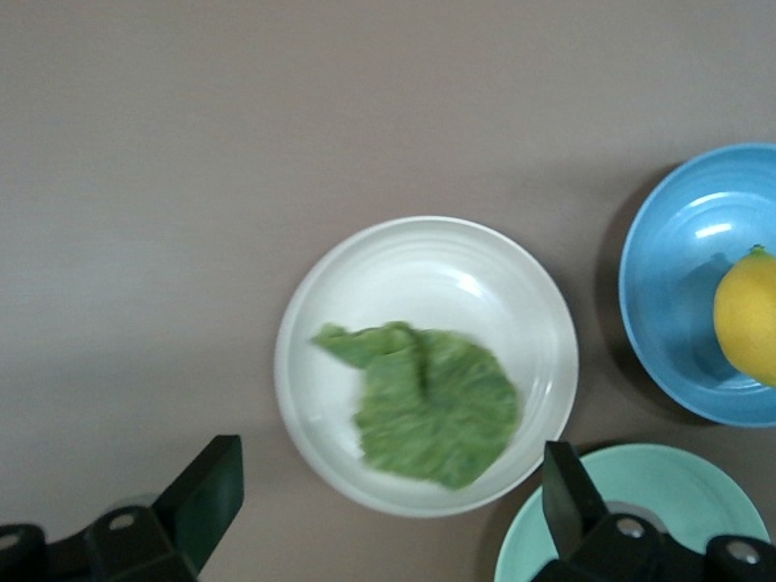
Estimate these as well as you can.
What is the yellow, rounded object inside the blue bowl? The yellow object appears to be a lemon.
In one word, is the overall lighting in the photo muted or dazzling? Muted
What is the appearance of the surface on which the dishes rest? The dishes rest on a plain, greyish-brown surface.
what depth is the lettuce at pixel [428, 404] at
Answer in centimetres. 34.1 cm
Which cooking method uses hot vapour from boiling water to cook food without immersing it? Steaming
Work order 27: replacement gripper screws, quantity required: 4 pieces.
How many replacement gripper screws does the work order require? The work order requires 4 pieces.
